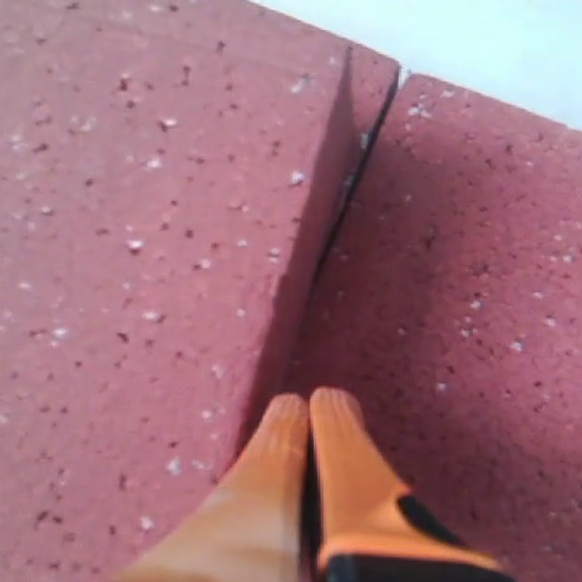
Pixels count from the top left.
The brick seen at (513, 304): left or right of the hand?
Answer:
right
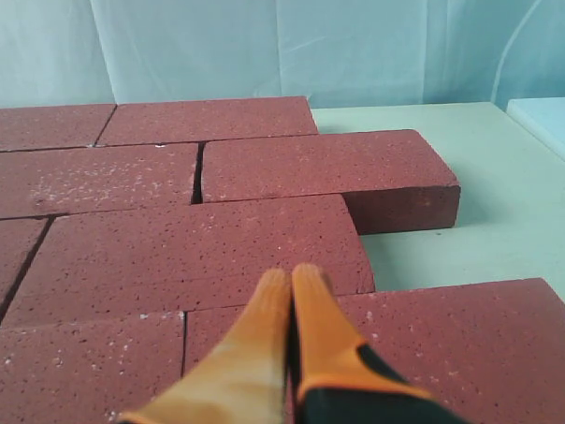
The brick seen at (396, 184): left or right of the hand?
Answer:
right
